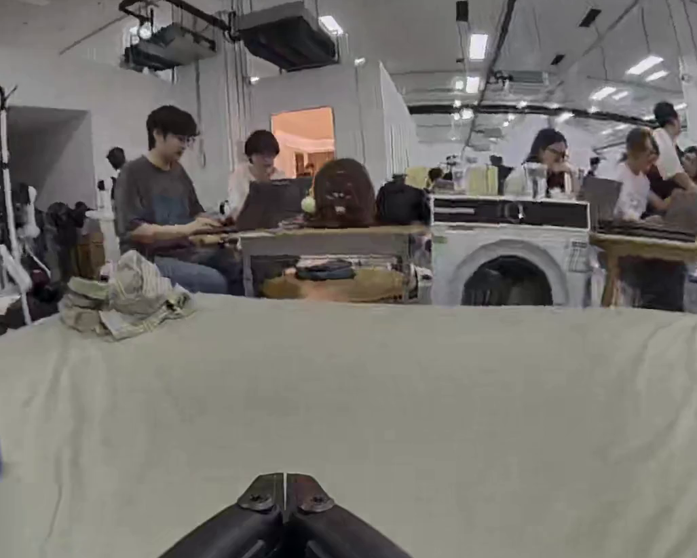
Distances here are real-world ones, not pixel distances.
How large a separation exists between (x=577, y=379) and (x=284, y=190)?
1.41 metres

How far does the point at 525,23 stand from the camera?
6478mm

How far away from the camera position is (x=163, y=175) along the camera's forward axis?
1685 mm

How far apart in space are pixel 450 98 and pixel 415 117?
2.824ft

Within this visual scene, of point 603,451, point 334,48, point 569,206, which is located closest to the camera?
point 603,451

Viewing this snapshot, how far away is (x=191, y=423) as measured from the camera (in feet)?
1.49

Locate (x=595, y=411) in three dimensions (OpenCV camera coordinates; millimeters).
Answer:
(355, 174, 458)

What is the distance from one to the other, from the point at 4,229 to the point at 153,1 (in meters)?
4.11

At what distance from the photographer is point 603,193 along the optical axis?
5.073 feet

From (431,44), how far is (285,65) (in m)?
3.04

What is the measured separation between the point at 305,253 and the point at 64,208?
3975 mm

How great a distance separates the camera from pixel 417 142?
7.51 meters

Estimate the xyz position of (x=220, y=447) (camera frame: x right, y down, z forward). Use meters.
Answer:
(-0.147, 0.199, 0.406)

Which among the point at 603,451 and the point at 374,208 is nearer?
the point at 603,451

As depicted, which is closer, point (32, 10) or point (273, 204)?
point (273, 204)

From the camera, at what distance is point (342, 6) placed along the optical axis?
638.1 cm

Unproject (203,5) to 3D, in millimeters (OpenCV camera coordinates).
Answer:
(-1584, -3383, 3737)

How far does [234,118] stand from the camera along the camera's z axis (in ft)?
19.21

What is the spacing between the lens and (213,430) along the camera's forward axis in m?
0.44

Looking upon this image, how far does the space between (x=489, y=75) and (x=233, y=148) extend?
5.34 meters

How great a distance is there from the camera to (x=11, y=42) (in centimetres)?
338.9

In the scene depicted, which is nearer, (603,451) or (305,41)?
(603,451)

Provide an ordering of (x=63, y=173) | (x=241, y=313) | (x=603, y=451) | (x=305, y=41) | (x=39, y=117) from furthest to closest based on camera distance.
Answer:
(x=305, y=41) > (x=63, y=173) > (x=39, y=117) > (x=241, y=313) > (x=603, y=451)
